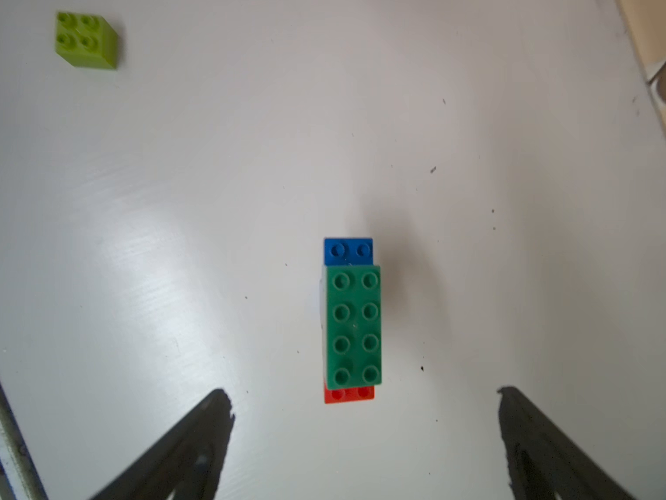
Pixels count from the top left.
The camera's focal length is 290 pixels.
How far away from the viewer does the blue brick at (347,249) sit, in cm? roughly 16.4 cm
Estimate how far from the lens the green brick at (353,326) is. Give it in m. roughly 0.151 m
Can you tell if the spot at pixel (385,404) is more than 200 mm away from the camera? yes
